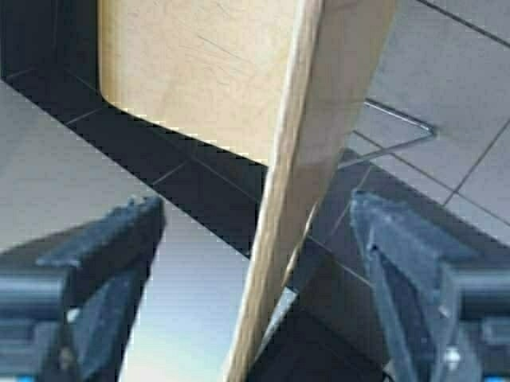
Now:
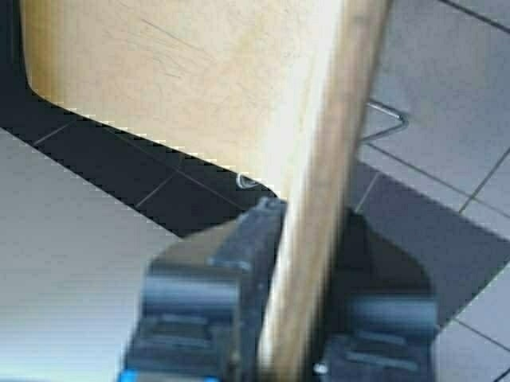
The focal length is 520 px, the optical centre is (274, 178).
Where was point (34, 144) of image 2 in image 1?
[67, 124]
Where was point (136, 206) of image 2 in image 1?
[153, 185]
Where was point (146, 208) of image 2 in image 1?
[162, 188]
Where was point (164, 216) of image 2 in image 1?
[178, 196]
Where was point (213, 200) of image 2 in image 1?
[222, 185]
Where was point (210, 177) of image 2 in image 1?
[221, 164]
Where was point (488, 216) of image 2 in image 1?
[470, 210]
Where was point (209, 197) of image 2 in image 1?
[220, 183]
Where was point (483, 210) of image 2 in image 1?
[463, 204]
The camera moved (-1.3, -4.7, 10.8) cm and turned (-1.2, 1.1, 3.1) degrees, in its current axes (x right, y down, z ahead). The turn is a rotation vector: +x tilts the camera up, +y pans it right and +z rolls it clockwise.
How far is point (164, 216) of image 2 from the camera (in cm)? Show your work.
Same point in image 1: (178, 196)
Lens distortion: small
With the camera's turn undone = (178, 196) rotated by (1.2, -1.1, -3.1) degrees = (169, 191)
Shift in y = 191 - 216 = -25 px
Pixels from centre = 191 - 178 = 13 px
Depth = (focal length × move down - pixels from centre × move ahead) / shift = (520 × (-4.7) - 13 × 10.8) / (-25) = (-2444 - 140.4) / (-25) = -2584.4 / (-25) = 103.4 cm
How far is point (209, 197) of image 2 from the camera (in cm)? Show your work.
Same point in image 1: (220, 183)
Lens distortion: small
With the camera's turn undone = (220, 183) rotated by (1.2, -1.1, -3.1) degrees = (210, 175)
Shift in y = 175 - 197 = -22 px
Pixels from centre = 175 - 178 = -3 px
Depth = (focal length × move down - pixels from centre × move ahead) / shift = (520 × (-4.7) - (-3) × 10.8) / (-22) = (-2444 - (-32.4)) / (-22) = -2411.6 / (-22) = 109.6 cm
